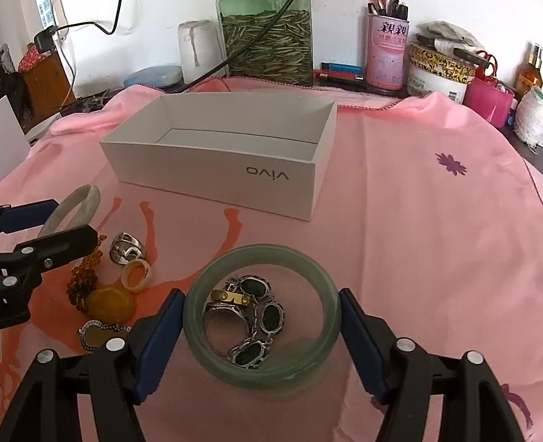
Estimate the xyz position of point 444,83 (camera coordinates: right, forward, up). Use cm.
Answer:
(23.9, 25.9, 18.9)

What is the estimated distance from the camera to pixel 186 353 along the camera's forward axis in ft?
0.378

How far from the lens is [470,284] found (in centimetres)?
12.6

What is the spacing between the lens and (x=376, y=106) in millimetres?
256

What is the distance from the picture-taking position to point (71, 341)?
11.4 centimetres

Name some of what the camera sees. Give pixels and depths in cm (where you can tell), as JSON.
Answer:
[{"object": "cream ring", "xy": [138, 276]}, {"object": "silver ring", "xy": [126, 247]}, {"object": "pink cloth", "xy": [431, 247], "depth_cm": 14.7}, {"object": "amber disc", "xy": [110, 304], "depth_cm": 12.2}, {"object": "darker green bangle", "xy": [295, 378]}, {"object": "gold band", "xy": [230, 298]}]

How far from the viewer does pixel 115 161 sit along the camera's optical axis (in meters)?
0.194

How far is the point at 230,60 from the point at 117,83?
388 mm

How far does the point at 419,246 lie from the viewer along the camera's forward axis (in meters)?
0.148

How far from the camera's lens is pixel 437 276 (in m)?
0.133

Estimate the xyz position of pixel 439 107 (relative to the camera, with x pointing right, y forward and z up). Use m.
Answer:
(0.208, 0.248, 0.140)

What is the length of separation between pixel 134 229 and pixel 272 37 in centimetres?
25.7

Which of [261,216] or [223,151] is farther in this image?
[261,216]

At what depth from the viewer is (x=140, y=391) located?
0.055 metres

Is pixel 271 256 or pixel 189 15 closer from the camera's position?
pixel 271 256

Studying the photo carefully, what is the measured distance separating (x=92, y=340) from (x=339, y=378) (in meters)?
0.136

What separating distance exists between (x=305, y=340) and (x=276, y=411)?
3.8cm
